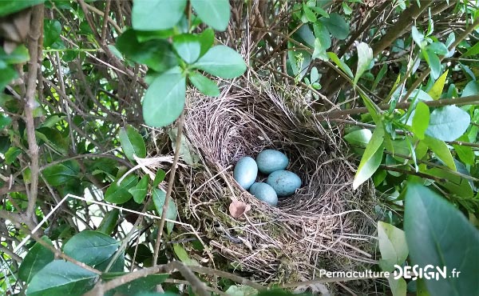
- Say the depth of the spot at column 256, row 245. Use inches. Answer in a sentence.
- From where the picture was taken, the spot at column 256, row 245 is about 20 in away.
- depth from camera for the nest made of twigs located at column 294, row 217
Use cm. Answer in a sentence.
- The nest made of twigs located at column 294, row 217 lies at roughly 56 cm from the camera.
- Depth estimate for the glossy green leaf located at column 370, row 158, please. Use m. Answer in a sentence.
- The glossy green leaf located at column 370, row 158 appears at a camera distance of 0.47 m.
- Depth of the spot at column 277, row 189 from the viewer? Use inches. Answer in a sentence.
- The camera sees the spot at column 277, row 189 at a depth of 25 in.
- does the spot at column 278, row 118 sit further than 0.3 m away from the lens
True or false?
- True.
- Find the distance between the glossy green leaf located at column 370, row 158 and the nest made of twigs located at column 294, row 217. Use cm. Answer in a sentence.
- The Euclidean distance from the glossy green leaf located at column 370, row 158 to the nest made of twigs located at column 294, row 217 measures 12 cm.
